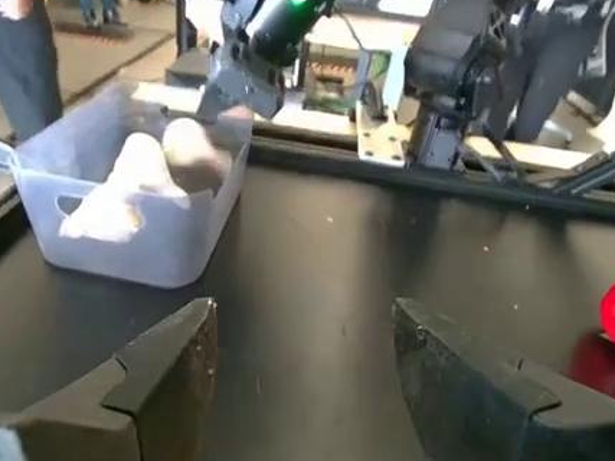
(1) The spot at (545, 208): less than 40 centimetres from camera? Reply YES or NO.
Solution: NO
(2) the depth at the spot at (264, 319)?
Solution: 31 centimetres
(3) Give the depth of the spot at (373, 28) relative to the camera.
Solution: 144 centimetres
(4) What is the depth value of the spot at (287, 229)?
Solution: 41 centimetres
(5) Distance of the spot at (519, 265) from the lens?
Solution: 41 centimetres
